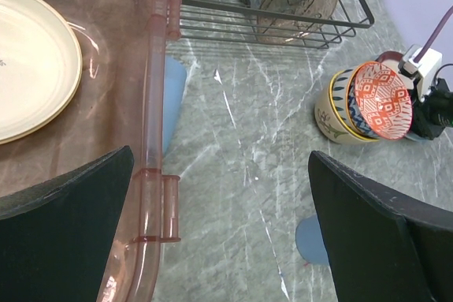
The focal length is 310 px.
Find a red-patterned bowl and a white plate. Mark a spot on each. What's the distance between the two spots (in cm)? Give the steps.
Red-patterned bowl: pixel (382, 95), depth: about 49.4 cm
White plate: pixel (30, 49), depth: about 33.9 cm
Offset in the image plane: about 46.8 cm
Depth offset = 49.4 - 33.9 = 15.5 cm
Total distance = sqrt(offset in the image plane^2 + depth offset^2) = sqrt(46.8^2 + 15.5^2) = 49.3 cm
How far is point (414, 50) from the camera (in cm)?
48.0
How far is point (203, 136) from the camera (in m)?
0.417
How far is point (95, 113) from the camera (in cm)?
36.2
